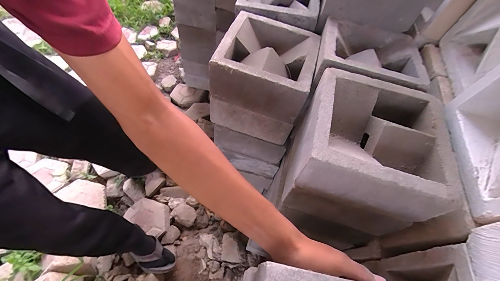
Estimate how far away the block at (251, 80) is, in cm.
49.6
